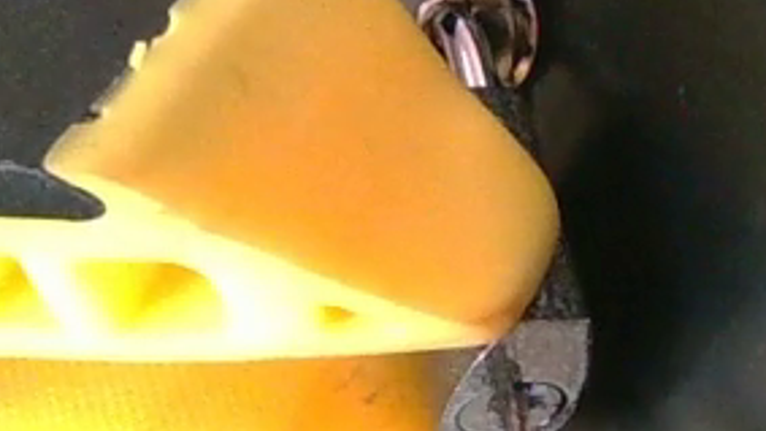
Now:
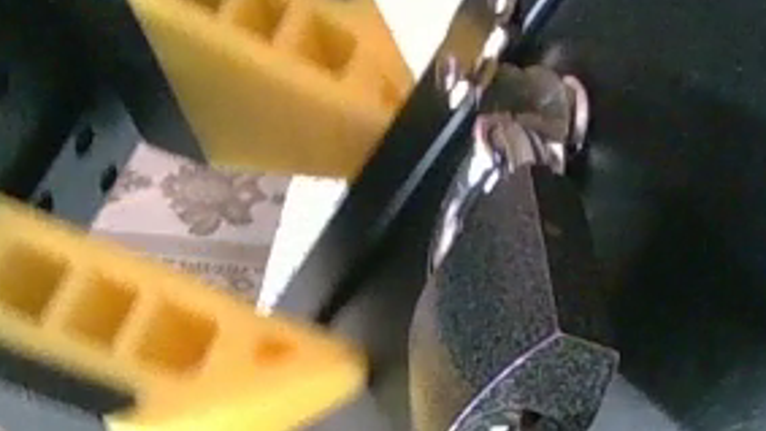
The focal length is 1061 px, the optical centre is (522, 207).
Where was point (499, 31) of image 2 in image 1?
moved
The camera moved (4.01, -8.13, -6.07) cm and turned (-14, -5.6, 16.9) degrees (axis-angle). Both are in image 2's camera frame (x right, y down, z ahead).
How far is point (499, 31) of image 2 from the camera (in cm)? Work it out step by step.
Match in image 1: it moved, so can't triangulate
Depth ≈ 14.8 cm
